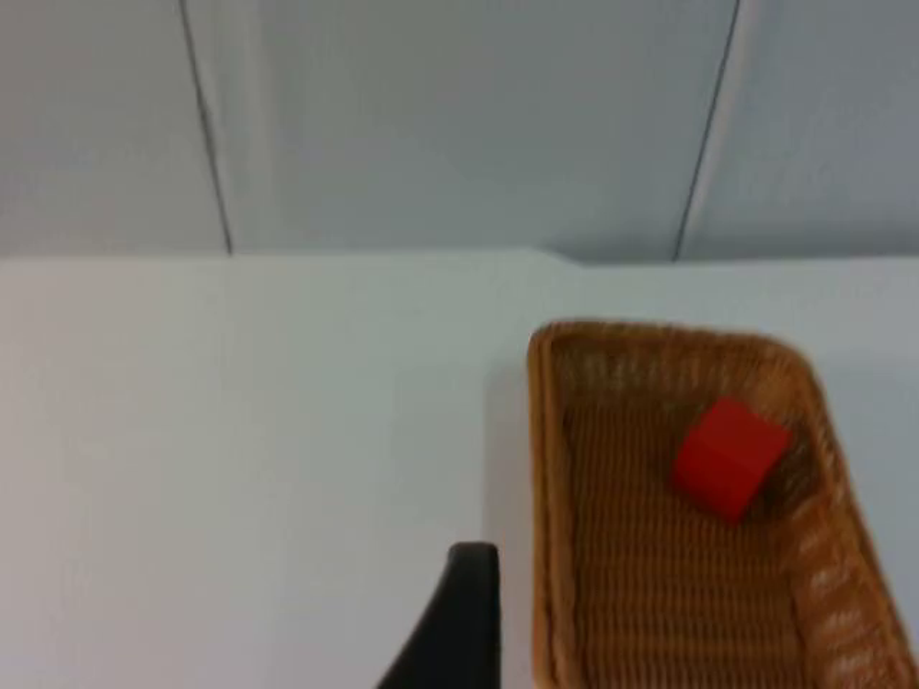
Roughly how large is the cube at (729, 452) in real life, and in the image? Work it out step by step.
Real size ≈ 6.3 cm
Edges: (697, 501), (754, 415)
Size in pixels = √((754 - 697)² + (501 - 415)²) = 103 px
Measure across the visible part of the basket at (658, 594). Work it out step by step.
Real size ≈ 18.2 cm
Edges: (534, 505), (855, 505)
Size in pixels = 855 - 534 = 321 px
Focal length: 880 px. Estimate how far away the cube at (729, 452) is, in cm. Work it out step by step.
Depth = focal length × real size / size in pixels = 880 × 6.3 / 103 = 53.8 cm
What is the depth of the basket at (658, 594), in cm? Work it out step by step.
Depth = focal length × real size / size in pixels = 880 × 18.2 / 321 = 49.9 cm
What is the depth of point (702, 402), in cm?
62.1
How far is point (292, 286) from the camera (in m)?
0.71
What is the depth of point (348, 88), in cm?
65.5
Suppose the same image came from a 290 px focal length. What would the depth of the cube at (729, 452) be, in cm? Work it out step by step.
Depth = focal length × real size / size in pixels = 290 × 6.3 / 103 = 17.7 cm
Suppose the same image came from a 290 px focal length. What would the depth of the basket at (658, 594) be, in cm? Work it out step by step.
Depth = focal length × real size / size in pixels = 290 × 18.2 / 321 = 16.4 cm
